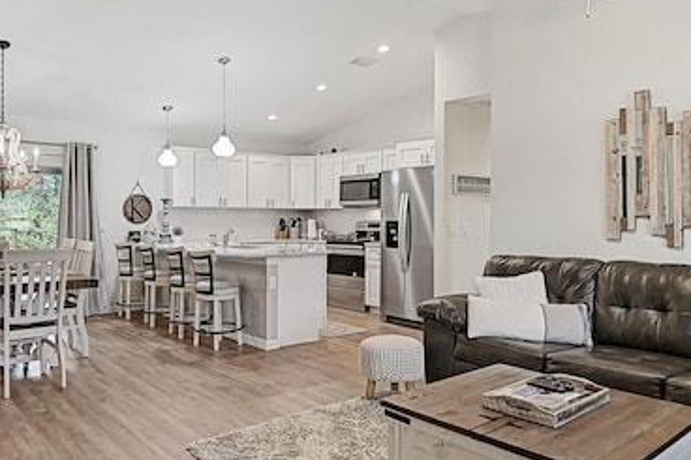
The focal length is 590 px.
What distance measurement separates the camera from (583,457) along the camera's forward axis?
2017 millimetres

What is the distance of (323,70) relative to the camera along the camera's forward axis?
6.76m

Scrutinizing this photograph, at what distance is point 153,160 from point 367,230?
309cm

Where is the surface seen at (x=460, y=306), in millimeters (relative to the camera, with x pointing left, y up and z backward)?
(-737, -499, -3906)

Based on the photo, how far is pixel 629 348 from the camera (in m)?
3.65

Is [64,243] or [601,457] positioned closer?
[601,457]

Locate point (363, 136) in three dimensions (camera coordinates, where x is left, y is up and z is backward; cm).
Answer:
(-24, 139, -872)

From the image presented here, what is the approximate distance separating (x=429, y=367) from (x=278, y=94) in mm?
4436

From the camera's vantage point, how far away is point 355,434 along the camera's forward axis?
3359 millimetres

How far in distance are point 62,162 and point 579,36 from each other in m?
5.87

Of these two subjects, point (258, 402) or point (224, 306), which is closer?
point (258, 402)

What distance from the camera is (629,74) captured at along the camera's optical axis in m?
4.21

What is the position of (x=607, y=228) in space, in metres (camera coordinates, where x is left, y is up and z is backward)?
(-1.82, 0.02, -4.29)

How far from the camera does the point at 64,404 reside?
3.81m

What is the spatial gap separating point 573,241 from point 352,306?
12.8 ft

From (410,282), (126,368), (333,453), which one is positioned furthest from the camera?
(410,282)

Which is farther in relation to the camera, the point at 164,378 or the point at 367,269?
the point at 367,269

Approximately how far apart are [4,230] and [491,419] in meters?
6.45

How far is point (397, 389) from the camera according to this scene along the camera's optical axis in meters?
4.19

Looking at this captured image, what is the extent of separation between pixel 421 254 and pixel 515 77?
2481mm

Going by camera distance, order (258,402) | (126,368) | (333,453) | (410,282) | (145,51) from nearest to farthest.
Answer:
(333,453), (258,402), (126,368), (145,51), (410,282)

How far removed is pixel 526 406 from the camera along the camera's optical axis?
91.1 inches

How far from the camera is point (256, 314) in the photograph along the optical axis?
5.66m
